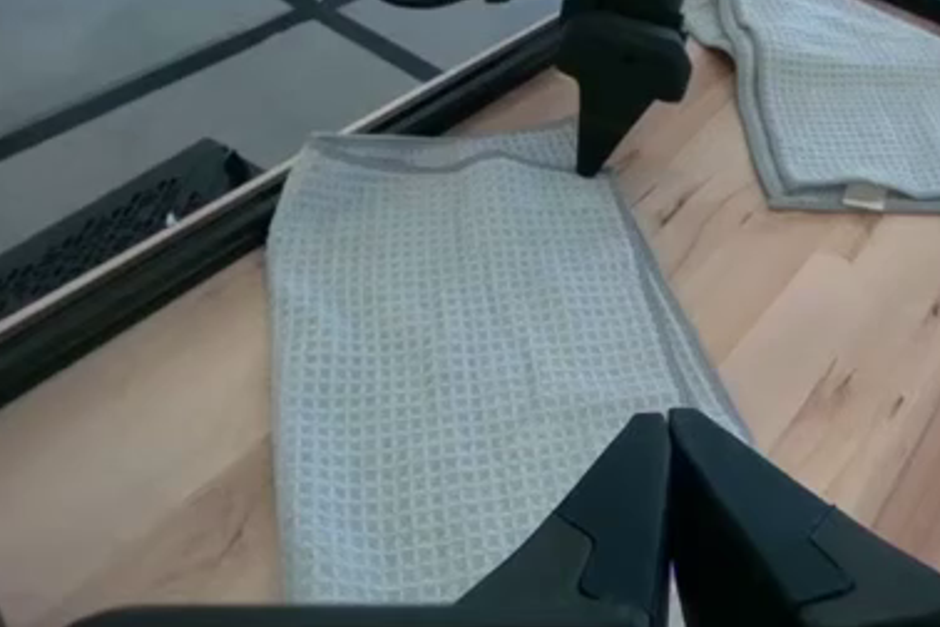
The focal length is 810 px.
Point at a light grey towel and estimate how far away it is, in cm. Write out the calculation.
Location: (483, 332)
Edge pixels: (273, 374), (703, 353)
Apparent span = sqrt((703 - 273)**2 + (374 - 353)**2) = 431 px
Actual span ~ 20.6 cm
Distance = focal length * actual span / apparent span = 810 * 20.6 / 431 = 38.7 cm
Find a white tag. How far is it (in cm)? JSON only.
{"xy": [864, 195], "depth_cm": 50.2}
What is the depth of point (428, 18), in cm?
220.3
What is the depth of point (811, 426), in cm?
38.5
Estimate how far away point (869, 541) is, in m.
0.069
